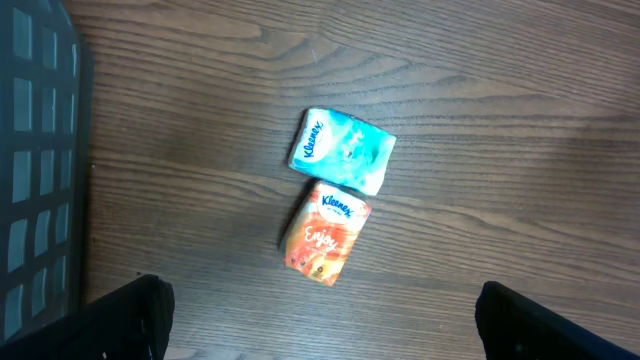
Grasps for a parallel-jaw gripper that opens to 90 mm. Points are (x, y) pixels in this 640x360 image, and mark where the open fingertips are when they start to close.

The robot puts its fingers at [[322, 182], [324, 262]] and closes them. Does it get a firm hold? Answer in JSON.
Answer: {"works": false, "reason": "too_narrow"}

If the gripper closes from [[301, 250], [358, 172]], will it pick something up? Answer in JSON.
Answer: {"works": false, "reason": "too_narrow"}

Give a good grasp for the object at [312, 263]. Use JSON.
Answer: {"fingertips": [[282, 200], [375, 221]]}

